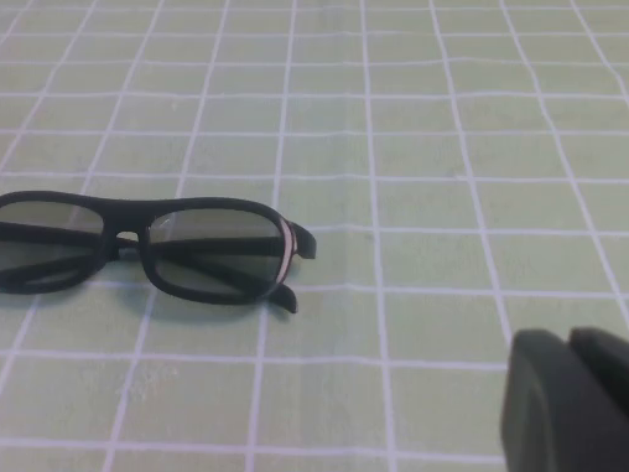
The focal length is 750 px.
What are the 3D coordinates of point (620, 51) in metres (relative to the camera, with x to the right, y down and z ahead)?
(0.206, -0.125, 0.525)

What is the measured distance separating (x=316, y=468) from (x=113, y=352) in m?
0.102

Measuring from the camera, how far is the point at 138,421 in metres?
0.283

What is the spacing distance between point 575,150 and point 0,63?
38.8 cm

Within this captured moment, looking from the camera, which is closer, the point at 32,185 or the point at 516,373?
the point at 516,373

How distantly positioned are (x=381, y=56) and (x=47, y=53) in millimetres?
240

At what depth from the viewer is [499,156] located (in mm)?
427

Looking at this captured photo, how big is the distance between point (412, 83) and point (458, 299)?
0.668ft

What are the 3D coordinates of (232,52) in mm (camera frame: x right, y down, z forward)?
(-59, -131, 540)

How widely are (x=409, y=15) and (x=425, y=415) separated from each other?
14.85 inches

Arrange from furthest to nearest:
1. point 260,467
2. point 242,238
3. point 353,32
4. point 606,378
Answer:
1. point 353,32
2. point 242,238
3. point 260,467
4. point 606,378

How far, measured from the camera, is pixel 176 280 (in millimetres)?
337

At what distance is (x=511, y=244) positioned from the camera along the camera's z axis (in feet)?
1.201

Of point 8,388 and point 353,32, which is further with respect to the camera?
point 353,32

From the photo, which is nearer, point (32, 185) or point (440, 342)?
point (440, 342)

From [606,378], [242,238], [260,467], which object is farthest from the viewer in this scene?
[242,238]

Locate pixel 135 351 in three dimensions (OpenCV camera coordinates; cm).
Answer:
(-7.5, 4.8, 31.2)

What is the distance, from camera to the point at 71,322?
1.069 feet

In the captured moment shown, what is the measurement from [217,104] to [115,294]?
185 millimetres

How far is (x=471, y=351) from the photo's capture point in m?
0.313

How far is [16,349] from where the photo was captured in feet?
1.037

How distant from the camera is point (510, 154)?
428 mm

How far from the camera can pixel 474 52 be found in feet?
1.728
